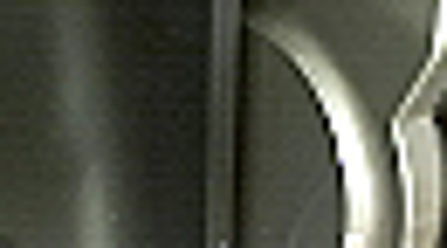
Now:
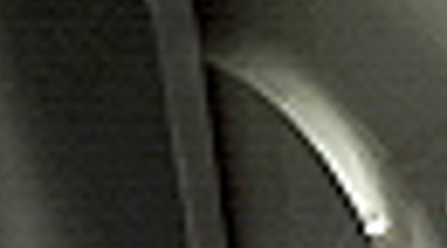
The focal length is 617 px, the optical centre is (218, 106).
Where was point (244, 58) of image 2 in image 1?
[268, 23]
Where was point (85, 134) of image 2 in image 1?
[148, 65]
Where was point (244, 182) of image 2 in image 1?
[255, 114]
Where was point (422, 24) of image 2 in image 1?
[389, 3]
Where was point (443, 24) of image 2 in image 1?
[401, 4]
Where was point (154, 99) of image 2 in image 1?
[204, 42]
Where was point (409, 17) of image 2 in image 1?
out of view
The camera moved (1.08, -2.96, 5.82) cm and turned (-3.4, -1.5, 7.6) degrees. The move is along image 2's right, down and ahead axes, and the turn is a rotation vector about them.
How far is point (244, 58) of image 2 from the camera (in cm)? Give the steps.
In image 1: (268, 23)
Lens distortion: small
With the camera's turn undone = (268, 23) rotated by (3.4, 1.5, -7.6) degrees = (271, -22)
Parallax in y = -22 - 58 = -80 px
Pixels from centre = -22 - 106 = -128 px
Depth = (focal length × move down - pixels from centre × move ahead) / parallax = (617 × (-2.96) - (-128) × 5.82) / (-80) = (-1826.32 - (-744.96)) / (-80) = -1081.36 / (-80) = 13.5 cm
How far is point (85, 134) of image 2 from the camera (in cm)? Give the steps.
In image 1: (148, 65)
Lens distortion: small
With the camera's turn undone = (148, 65) rotated by (3.4, 1.5, -7.6) degrees = (157, 37)
Parallax in y = 37 - 134 = -97 px
Pixels from centre = 37 - 106 = -69 px
Depth = (focal length × move down - pixels from centre × move ahead) / parallax = (617 × (-2.96) - (-69) × 5.82) / (-97) = (-1826.32 - (-401.58)) / (-97) = -1424.74 / (-97) = 14.7 cm
